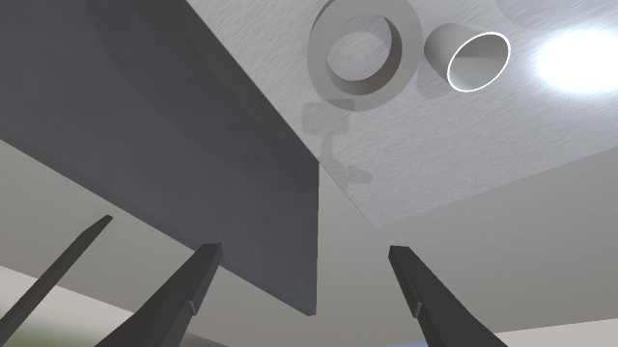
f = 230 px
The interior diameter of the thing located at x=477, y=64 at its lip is 46 mm.
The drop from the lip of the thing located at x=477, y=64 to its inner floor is 76 mm.
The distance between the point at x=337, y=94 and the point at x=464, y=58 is 144 mm.
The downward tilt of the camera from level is 50°.
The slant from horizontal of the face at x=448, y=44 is 89°.
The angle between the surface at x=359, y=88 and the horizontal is 90°.
